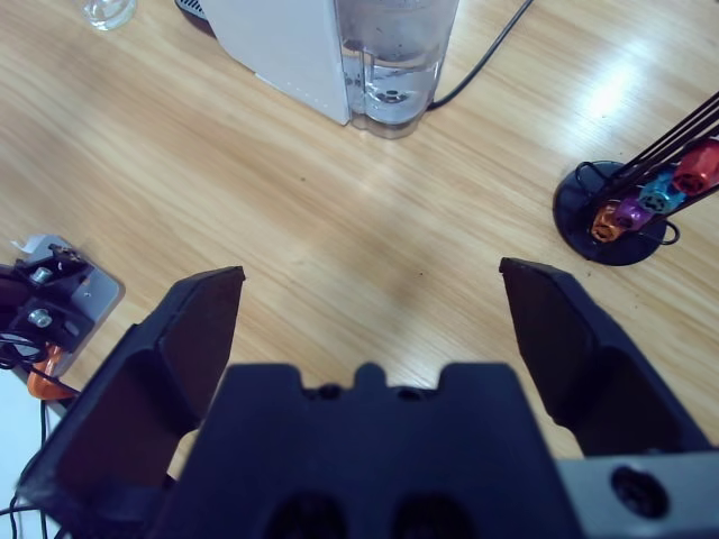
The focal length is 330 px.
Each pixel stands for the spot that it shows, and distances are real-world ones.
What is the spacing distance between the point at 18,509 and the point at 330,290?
1.180 feet

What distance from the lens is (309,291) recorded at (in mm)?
331

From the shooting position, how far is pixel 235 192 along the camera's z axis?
0.353 meters

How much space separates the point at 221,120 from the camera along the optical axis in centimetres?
37.0

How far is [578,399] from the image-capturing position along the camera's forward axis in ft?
0.258

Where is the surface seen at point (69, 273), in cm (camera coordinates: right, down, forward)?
(-28.8, -1.2, 31.6)

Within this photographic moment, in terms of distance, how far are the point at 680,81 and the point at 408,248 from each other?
37.4 cm

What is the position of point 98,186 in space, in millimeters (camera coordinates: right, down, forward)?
(-295, -107, 359)

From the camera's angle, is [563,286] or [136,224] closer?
[563,286]

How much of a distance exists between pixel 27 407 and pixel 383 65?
46.3 centimetres

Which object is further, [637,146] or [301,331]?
[637,146]

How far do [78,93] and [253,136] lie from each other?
22.8 centimetres

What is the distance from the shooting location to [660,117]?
1.173 ft

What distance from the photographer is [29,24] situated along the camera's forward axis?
41.0 cm

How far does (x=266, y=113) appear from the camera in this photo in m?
0.371

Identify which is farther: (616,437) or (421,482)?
(616,437)

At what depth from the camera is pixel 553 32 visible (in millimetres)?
381
